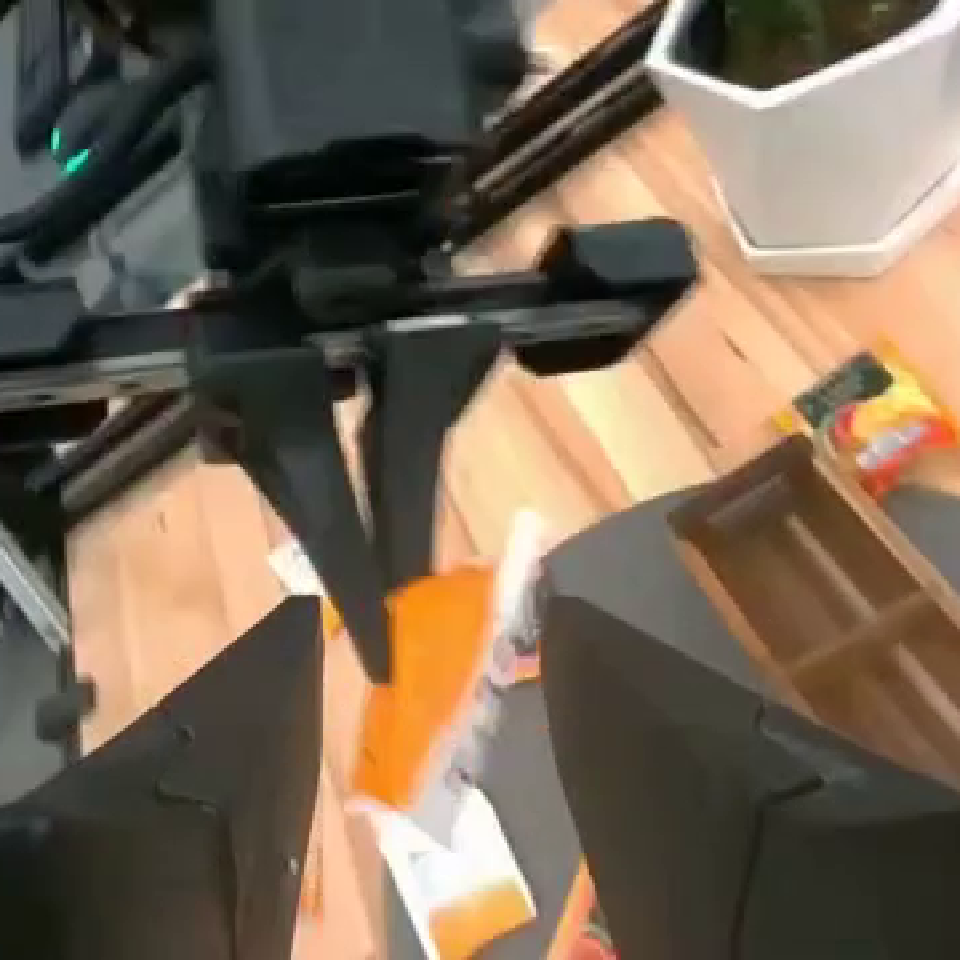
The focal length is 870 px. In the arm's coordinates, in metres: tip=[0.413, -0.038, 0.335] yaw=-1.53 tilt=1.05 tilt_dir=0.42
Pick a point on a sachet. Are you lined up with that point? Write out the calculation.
Sachet: pixel (433, 678)
Spot straight below the gripper: (841, 917)
Error right in the picture: about -0.033 m
Error up in the picture: about 0.019 m
Picture right, in the arm's axes = (cos(yaw), sin(yaw)) = (cos(-1.53), sin(-1.53)) = (0.041, -0.999)
Picture up, in the arm's axes = (-sin(yaw), cos(yaw)) = (0.999, 0.041)
Move = error right * picture right + error up * picture up = -0.033 * (0.041, -0.999) + 0.019 * (0.999, 0.041) = (0.018, 0.034) m
Goal = tip + move = (0.413, -0.038) + (0.018, 0.034) = (0.431, -0.004) m
Distance to move = sqrt(0.018^2 + 0.034^2) = 0.038 m
Lined up (within 0.02 m)? 0.038 >= 0.02, so no
